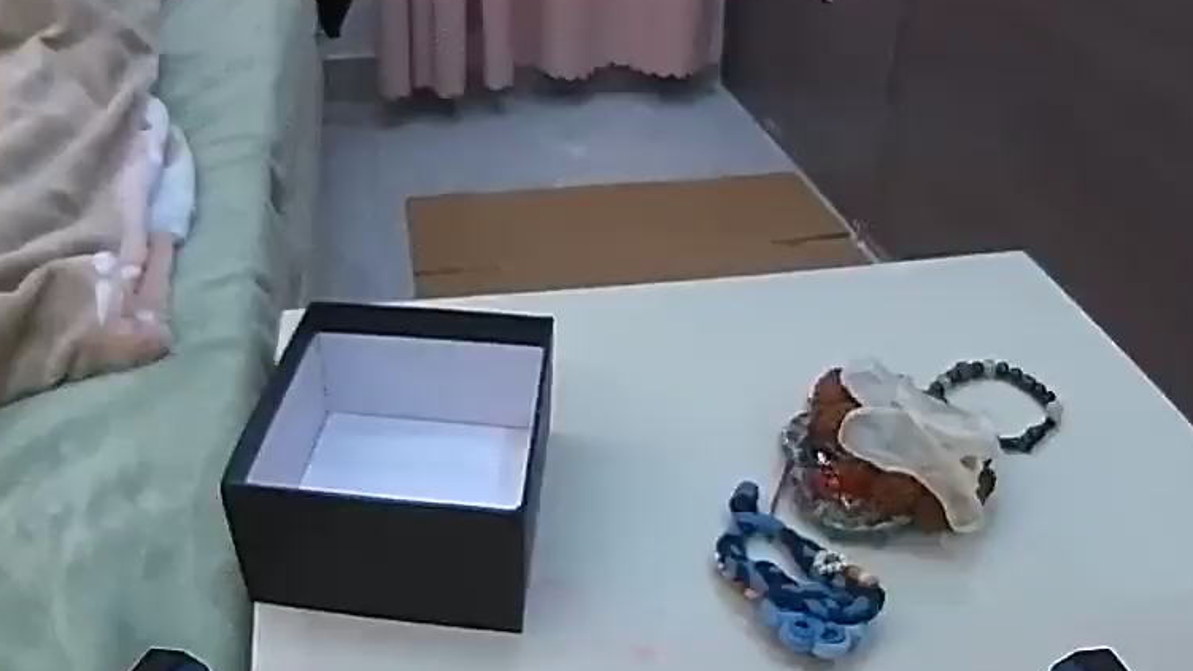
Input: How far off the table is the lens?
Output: Approximately 0.28 metres
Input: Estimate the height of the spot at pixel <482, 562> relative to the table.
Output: Approximately 0.04 metres
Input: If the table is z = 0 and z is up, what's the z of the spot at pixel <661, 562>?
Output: Approximately 0.00 metres
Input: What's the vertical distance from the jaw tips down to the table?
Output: Approximately 0.17 metres
